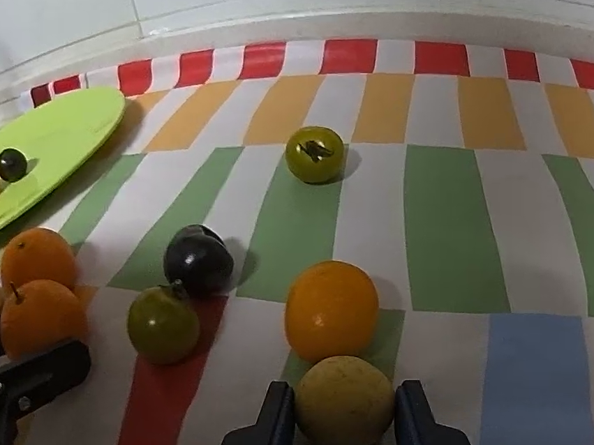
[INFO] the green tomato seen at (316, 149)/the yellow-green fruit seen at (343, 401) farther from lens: the green tomato
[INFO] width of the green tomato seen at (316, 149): 3.0cm
